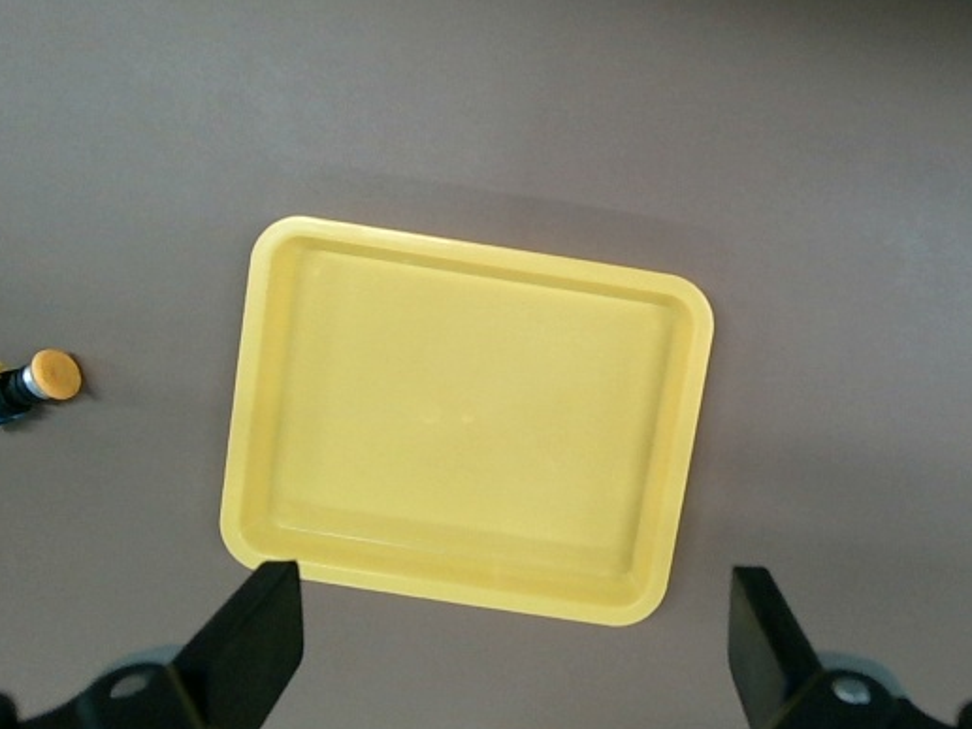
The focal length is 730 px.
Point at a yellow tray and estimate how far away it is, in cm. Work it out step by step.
Pixel: (464, 417)
Edges: (235, 387), (687, 457)
Apparent size = sqrt((687 - 235)^2 + (457 - 387)^2) = 457 px
True size: about 33.0 cm
Distance from the camera = focal length * true size / apparent size = 730 * 33.0 / 457 = 52.7 cm
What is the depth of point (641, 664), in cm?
57.1
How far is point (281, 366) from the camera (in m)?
0.546
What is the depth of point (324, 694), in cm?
57.3
